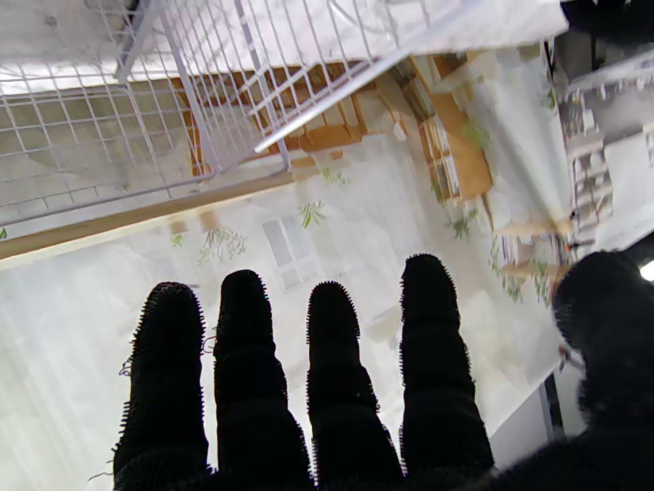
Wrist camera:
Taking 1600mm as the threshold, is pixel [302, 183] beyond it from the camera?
no
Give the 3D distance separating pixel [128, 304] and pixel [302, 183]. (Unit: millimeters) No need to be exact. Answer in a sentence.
The 3D distance between pixel [128, 304] and pixel [302, 183] comes to 405mm.
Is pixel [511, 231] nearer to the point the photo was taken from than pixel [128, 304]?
no
